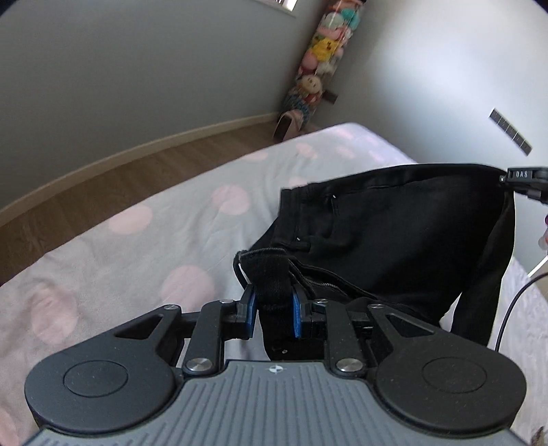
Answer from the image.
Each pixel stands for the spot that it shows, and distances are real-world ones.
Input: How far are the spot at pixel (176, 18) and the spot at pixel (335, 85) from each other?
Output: Around 1.398 meters.
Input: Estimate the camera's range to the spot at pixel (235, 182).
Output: Looks like 0.481 meters.
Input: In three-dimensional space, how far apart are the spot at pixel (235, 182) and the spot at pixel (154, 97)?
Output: Best guess: 0.942 meters.
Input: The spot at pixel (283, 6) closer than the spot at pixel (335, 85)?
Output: yep
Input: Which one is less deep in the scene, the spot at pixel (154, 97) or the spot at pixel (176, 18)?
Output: The spot at pixel (176, 18) is closer to the camera.
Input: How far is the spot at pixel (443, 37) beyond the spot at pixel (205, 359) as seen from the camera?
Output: About 1.053 meters.
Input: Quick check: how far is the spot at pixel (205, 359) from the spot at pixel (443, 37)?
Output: That's roughly 2.111 meters.
